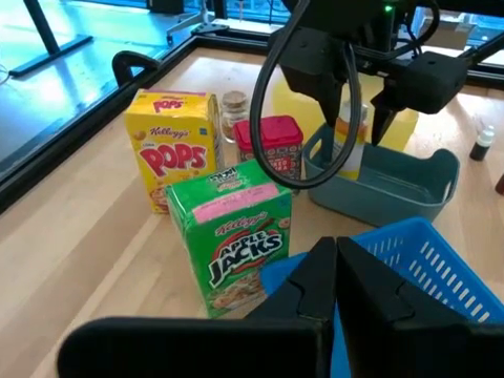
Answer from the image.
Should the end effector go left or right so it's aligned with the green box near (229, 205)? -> Left.
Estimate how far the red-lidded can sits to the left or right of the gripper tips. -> Left: 0.032 m.
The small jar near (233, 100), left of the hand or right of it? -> Left.
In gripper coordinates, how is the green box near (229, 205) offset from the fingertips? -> Left: 0.055 m / down: 0.023 m / forward: 0.097 m.
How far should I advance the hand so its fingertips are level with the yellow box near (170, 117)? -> Approx. 0.189 m.
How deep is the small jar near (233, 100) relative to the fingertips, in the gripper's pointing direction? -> Approx. 0.345 m.
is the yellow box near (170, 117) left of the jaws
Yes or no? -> Yes.
